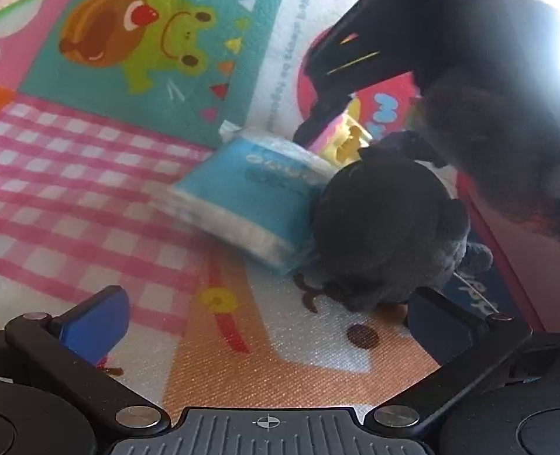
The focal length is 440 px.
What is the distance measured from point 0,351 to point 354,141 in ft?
0.914

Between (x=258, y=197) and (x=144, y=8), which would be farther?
(x=144, y=8)

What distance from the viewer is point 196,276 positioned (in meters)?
0.211

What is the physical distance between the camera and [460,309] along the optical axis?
0.376 feet

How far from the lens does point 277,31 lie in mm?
359

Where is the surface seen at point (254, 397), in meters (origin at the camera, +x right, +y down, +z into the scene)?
(-0.010, 0.067, 0.162)

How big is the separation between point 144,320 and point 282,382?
63 millimetres

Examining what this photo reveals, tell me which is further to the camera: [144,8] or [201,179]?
[144,8]

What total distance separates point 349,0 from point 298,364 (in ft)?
1.102

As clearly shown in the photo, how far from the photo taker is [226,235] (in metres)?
0.207

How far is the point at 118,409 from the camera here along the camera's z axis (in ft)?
0.209

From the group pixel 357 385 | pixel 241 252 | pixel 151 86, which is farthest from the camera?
pixel 151 86

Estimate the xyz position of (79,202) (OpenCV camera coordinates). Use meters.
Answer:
(-0.115, -0.013, 0.232)

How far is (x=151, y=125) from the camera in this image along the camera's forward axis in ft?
1.081

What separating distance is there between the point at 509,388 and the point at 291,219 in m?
0.154

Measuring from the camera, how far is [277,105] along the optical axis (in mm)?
356

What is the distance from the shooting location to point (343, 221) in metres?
0.187

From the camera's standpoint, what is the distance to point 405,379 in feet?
0.611

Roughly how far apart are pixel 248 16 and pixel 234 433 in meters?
0.369

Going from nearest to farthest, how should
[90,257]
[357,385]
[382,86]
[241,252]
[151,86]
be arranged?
[357,385], [90,257], [241,252], [151,86], [382,86]

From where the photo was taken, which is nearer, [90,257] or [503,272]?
[90,257]

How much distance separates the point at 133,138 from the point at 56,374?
0.890 feet

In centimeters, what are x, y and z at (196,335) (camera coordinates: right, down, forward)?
(-3.5, 4.6, 18.0)
